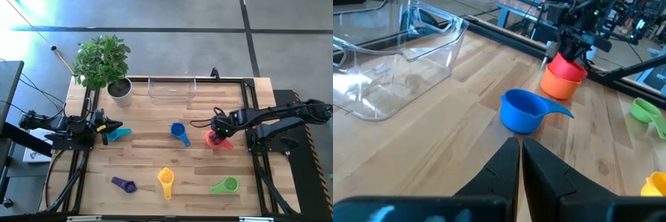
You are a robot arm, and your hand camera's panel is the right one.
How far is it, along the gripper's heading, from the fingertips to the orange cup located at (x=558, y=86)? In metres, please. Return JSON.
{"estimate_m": 0.402}
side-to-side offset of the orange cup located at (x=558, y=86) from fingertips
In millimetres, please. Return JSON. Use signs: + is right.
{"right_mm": 114}
